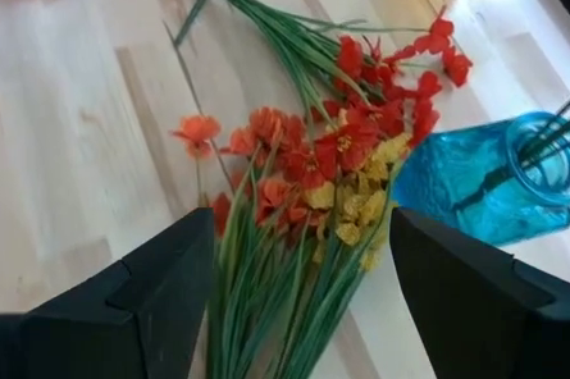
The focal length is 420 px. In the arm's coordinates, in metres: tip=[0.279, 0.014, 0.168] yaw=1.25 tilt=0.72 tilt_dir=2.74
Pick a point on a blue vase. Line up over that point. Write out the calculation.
Blue vase: at (502, 178)
Where the gripper would land: (270, 275)
Gap right in the image ≈ 0.110 m
Gap up in the image ≈ 0.041 m
Image right, in the arm's axes = (cos(yaw), sin(yaw)) = (cos(1.25), sin(1.25)) = (0.315, 0.949)
Image up, in the arm's axes = (-sin(yaw), cos(yaw)) = (-0.949, 0.315)
Move = gap right × image right + gap up × image up = 0.110 × (0.315, 0.949) + 0.041 × (-0.949, 0.315) = (-0.004, 0.117) m
Target = tip + move = (0.279, 0.014) + (-0.004, 0.117) = (0.275, 0.131) m
Length of the move = √((-0.004)² + 0.117²) = 0.117 m
Already lined up (within 0.02 m)? 0.117 ≥ 0.02, so no
